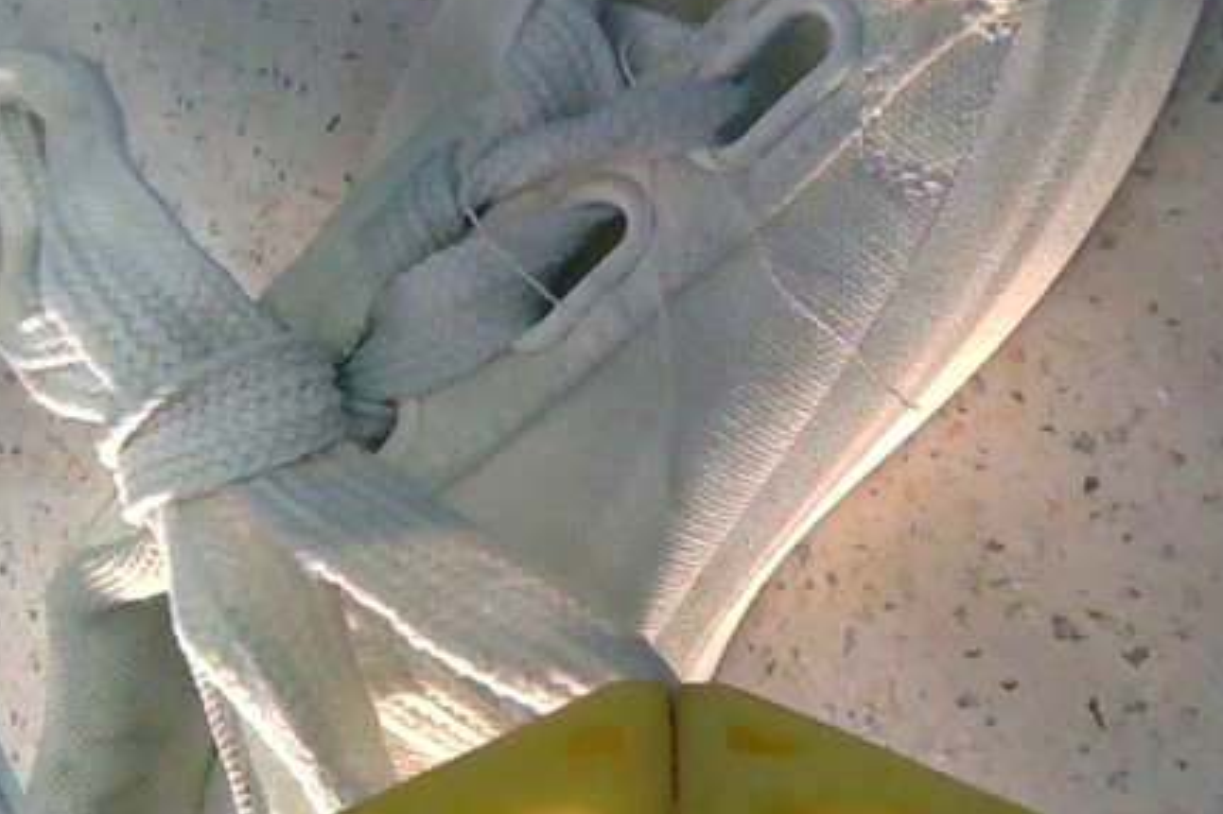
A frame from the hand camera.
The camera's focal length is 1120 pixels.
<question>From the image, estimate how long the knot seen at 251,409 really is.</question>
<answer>~1.0 in</answer>
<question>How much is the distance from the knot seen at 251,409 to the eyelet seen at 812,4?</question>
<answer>~2.9 in</answer>
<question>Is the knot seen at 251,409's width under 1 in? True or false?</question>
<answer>True</answer>
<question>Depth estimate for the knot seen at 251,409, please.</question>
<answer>~4.4 in</answer>
